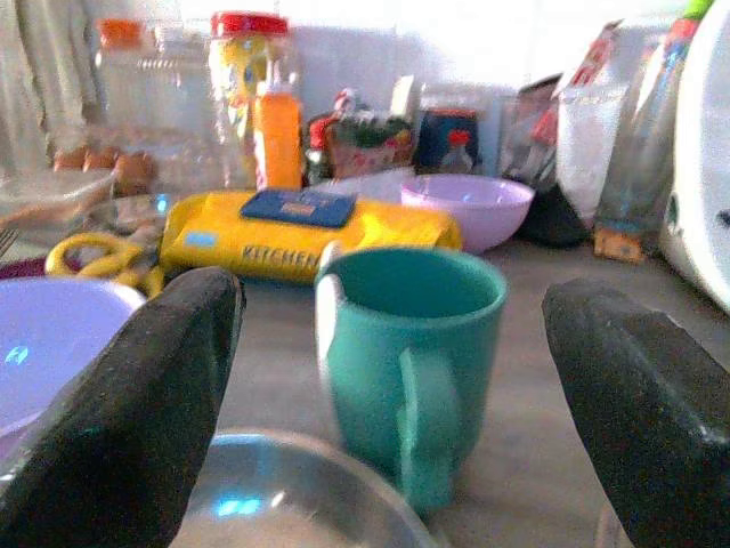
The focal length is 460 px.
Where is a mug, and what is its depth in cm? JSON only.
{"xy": [405, 349], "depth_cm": 16.7}
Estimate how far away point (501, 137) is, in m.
0.57
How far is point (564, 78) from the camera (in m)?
0.50
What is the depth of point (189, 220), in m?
0.39
